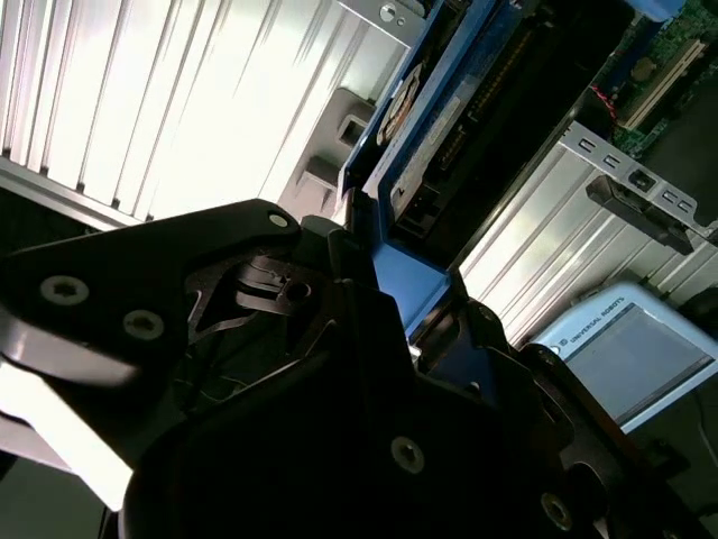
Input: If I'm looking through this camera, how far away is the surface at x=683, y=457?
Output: Maybe 77.1 in.
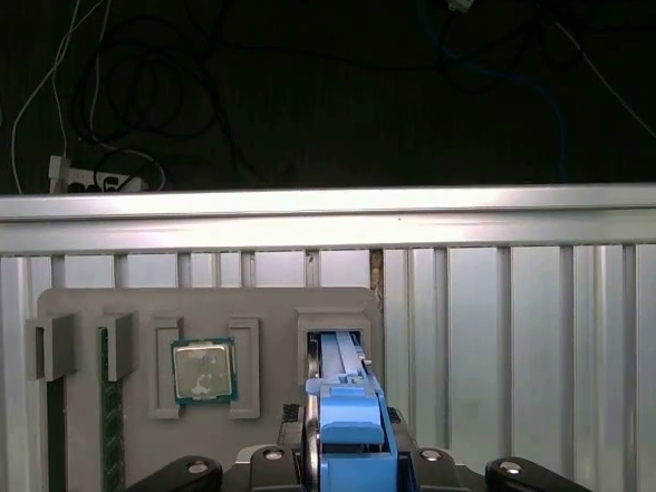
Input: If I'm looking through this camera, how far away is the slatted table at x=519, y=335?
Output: Maybe 11.0 in.
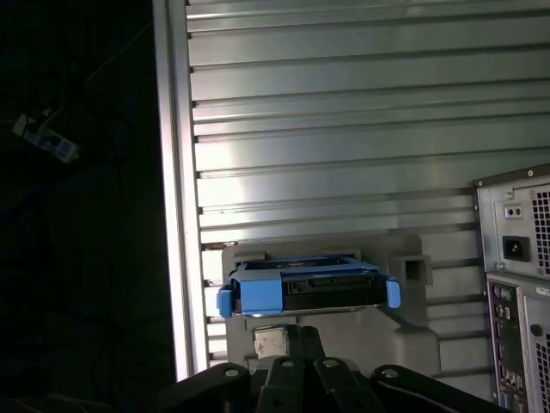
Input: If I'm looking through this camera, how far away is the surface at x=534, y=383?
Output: Maybe 12.0 in.
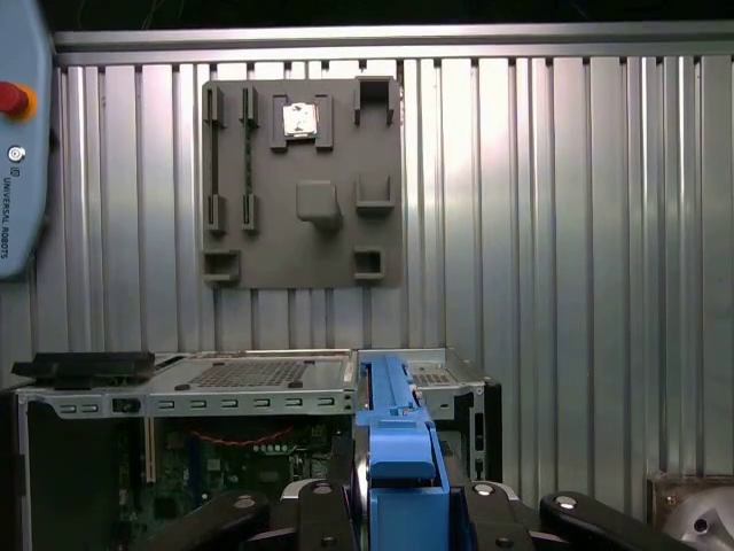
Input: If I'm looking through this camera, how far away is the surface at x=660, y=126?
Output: Maybe 19.1 in.
